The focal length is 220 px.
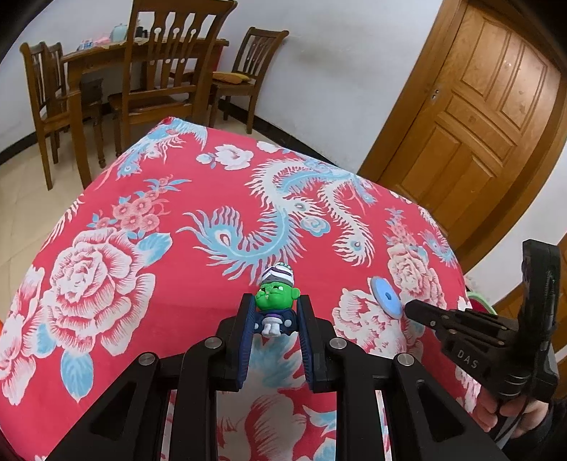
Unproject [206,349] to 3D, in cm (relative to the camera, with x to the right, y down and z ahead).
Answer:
(-2.8, 4.4, 7.0)

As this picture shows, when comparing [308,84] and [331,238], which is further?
[308,84]

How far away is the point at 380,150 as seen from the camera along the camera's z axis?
48.00 inches

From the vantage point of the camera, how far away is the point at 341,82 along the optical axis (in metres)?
1.162

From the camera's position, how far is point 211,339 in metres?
0.075

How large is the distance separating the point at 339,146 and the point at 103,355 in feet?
5.024

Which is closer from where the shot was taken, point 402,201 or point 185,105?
point 402,201

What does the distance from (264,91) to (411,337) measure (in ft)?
6.158

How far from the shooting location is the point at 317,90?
4.262 feet

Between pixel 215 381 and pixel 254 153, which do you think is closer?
pixel 215 381

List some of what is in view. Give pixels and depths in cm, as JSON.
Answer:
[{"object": "tablecloth", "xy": [211, 199], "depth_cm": 23.2}, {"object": "upright figurine", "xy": [276, 301], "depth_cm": 11.5}]

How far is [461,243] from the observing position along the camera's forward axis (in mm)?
1185

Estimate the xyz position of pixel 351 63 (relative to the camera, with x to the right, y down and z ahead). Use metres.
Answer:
(0.429, -1.054, 1.055)

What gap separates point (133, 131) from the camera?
4.046ft

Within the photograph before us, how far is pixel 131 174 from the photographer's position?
21.9 cm

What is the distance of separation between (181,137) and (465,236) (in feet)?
5.438

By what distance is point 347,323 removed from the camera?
0.584ft

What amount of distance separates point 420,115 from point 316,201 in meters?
1.423
